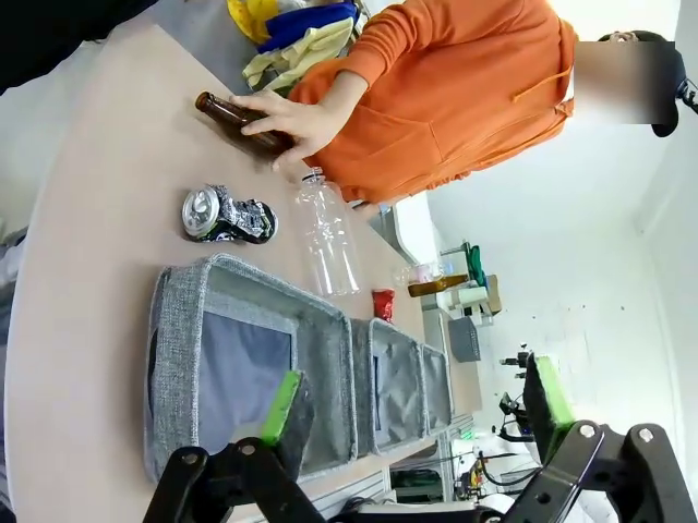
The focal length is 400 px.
Pixel (613,319) — depth in m? Answer in a sentence.
Its depth is about 2.88 meters.
Given pixel (484,357) and pixel (363,245), return the one closer to the camera. Tell me briefly.
Pixel (363,245), it seems.
For pixel (617,223) and pixel (568,158), whose distance to the camera is larger? Answer in a sentence.
Pixel (617,223), it's more distant.
